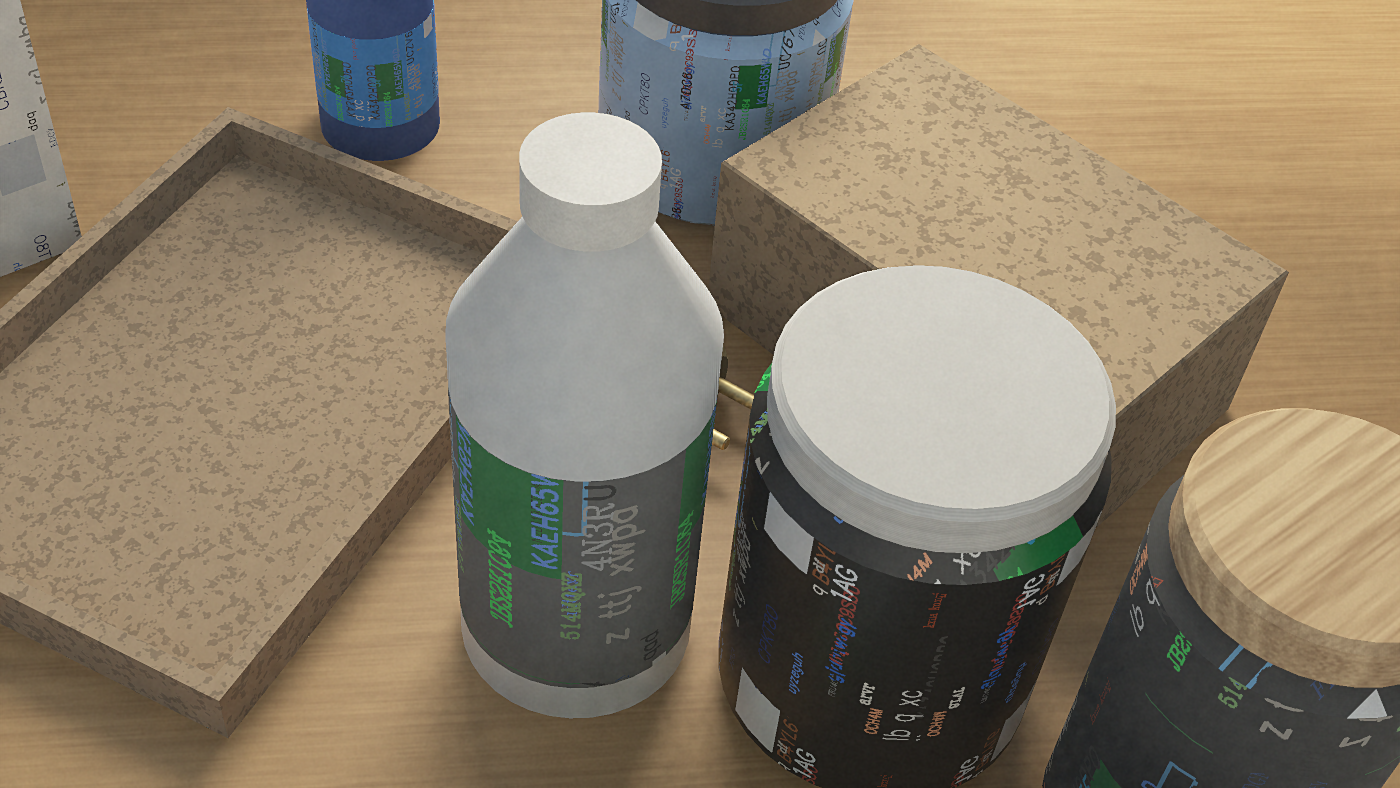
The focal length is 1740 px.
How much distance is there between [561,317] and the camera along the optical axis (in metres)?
0.374

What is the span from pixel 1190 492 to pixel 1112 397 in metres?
0.040

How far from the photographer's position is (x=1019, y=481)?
1.236ft

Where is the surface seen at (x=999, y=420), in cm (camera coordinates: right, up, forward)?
(6.7, -0.6, 38.8)

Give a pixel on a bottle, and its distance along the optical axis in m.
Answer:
(581,429), 0.382 m

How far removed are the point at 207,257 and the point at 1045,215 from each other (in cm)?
27.1

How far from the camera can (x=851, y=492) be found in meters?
0.375

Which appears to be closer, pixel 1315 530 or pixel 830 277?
pixel 1315 530

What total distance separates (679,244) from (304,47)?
17.3 cm

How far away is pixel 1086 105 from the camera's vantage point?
2.186ft

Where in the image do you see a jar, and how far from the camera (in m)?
(910, 525), 0.374 m

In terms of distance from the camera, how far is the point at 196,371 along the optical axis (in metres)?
0.539

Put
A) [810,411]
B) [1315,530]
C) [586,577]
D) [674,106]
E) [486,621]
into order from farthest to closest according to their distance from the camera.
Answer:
[674,106], [486,621], [586,577], [810,411], [1315,530]

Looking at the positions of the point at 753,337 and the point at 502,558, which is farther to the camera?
the point at 753,337

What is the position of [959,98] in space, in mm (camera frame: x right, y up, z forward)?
(84, 95, 561)

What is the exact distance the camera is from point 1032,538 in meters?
0.382

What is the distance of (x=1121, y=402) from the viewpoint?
18.71 inches

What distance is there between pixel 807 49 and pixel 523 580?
215mm

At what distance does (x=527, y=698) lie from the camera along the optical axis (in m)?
0.466
